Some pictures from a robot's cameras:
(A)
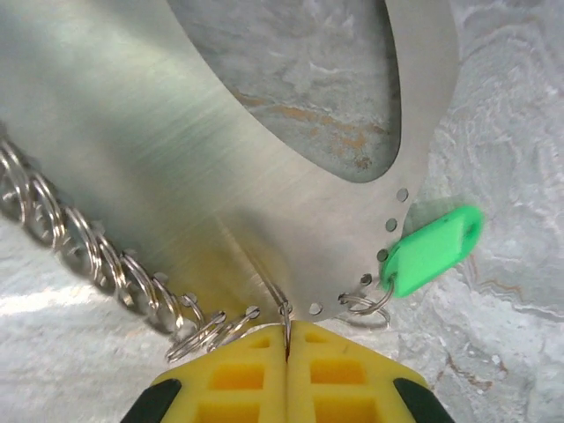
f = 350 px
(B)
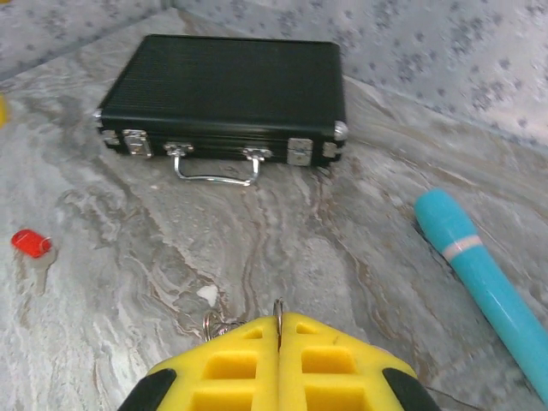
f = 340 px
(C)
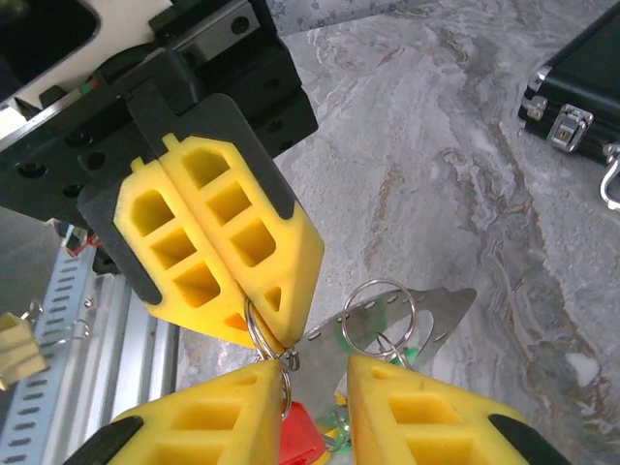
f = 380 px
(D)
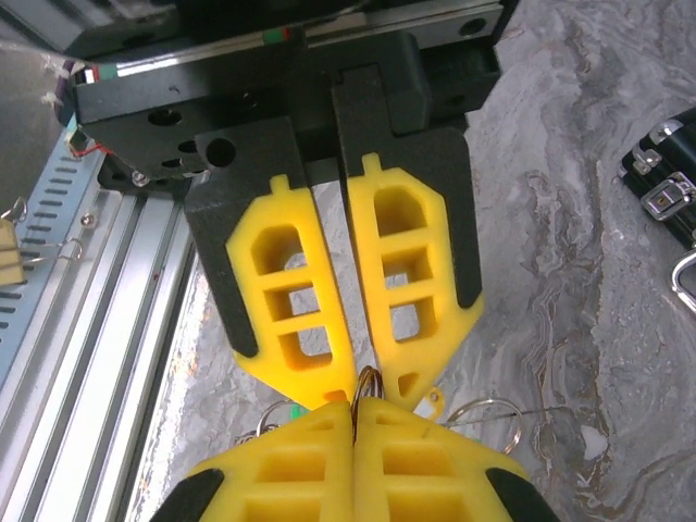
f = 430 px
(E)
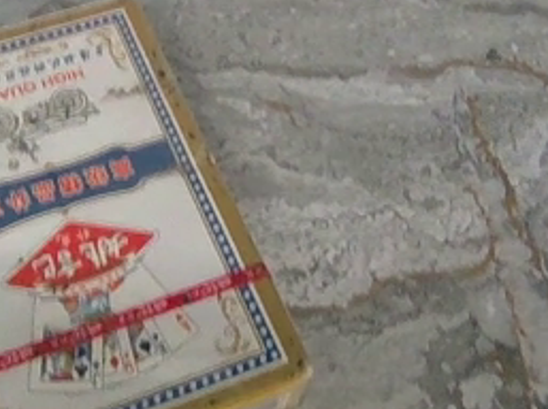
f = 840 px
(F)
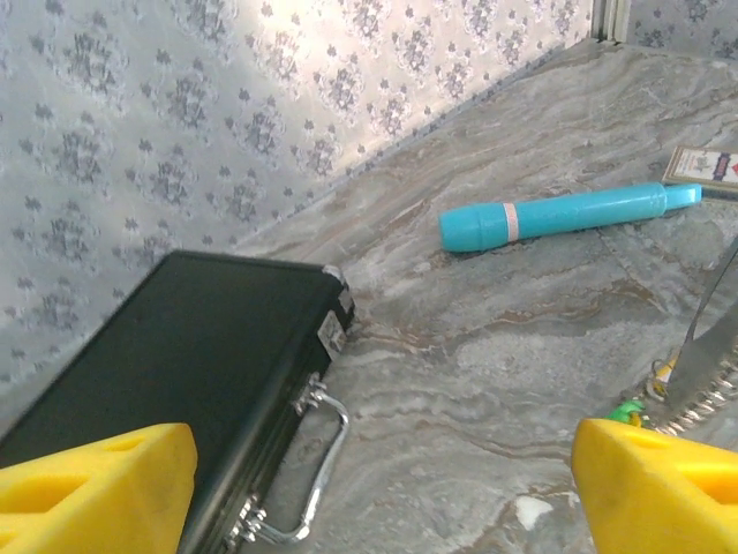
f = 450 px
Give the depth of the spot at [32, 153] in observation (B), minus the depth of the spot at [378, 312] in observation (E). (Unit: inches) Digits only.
10.6
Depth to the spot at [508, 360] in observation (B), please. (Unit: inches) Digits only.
11.1
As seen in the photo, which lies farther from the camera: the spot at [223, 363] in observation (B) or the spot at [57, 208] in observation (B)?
spot at [57, 208] in observation (B)
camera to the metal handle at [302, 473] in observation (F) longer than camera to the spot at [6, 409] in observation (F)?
no
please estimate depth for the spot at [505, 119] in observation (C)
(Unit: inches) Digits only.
15.5
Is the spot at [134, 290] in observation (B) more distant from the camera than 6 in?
yes
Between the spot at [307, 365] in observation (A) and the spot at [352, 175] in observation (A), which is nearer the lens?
spot at [307, 365] in observation (A)
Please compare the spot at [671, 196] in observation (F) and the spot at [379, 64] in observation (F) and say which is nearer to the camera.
spot at [671, 196] in observation (F)
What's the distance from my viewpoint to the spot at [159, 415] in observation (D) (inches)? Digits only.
10.7
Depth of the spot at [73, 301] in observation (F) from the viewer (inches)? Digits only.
19.3
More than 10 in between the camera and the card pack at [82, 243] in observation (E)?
no
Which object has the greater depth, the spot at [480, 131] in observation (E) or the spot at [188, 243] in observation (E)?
spot at [480, 131] in observation (E)
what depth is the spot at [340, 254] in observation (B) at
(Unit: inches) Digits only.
13.6
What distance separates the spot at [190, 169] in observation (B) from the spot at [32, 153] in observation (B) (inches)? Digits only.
8.5
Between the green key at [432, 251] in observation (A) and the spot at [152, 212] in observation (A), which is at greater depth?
green key at [432, 251] in observation (A)
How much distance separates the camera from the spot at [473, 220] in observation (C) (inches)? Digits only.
13.1
